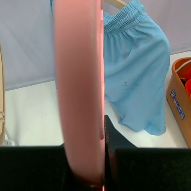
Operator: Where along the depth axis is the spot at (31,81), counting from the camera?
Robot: About 79.5 centimetres.
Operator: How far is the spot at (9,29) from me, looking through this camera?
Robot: About 59.4 centimetres.
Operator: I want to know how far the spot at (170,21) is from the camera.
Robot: About 75.5 centimetres.
